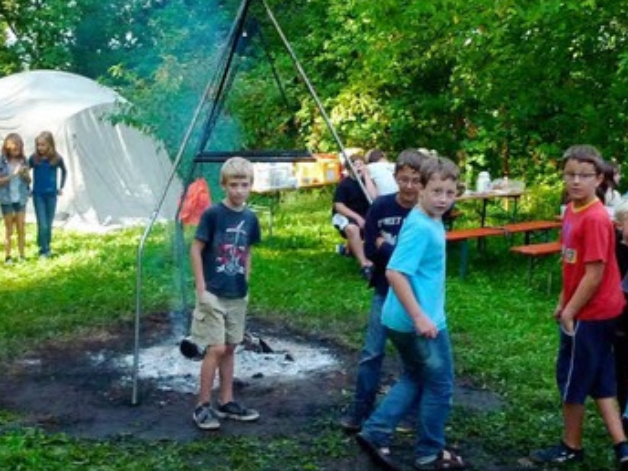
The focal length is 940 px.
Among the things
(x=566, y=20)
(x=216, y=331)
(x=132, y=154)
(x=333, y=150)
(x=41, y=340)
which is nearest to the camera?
(x=216, y=331)

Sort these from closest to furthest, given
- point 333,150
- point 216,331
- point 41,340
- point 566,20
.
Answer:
point 216,331 → point 41,340 → point 566,20 → point 333,150

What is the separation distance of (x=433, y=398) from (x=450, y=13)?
25.2ft

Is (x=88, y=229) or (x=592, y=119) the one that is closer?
(x=592, y=119)

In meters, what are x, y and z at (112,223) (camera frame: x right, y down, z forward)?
(-3.27, -0.21, 15.84)

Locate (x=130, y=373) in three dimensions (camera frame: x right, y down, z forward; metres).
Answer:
(-1.30, 0.98, 7.00)

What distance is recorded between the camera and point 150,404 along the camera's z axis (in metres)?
6.23

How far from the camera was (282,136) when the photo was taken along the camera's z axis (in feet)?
67.9

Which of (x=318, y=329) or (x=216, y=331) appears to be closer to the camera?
(x=216, y=331)

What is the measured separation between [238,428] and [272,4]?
61.9 feet

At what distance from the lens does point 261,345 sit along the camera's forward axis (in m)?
7.56

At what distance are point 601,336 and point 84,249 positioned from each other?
31.8 feet

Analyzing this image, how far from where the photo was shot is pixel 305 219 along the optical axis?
1704 cm

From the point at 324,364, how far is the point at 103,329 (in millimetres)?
2307

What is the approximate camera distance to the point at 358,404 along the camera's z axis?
5562 millimetres

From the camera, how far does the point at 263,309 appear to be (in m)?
9.27

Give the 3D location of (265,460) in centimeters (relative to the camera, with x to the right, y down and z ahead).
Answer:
(-25, 120, 518)

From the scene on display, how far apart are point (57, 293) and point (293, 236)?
515cm

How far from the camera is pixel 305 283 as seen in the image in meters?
10.6

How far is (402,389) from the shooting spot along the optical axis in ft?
16.5

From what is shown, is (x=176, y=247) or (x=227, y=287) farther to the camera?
(x=176, y=247)

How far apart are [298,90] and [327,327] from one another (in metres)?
14.2

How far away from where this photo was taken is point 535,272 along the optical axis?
37.4 ft
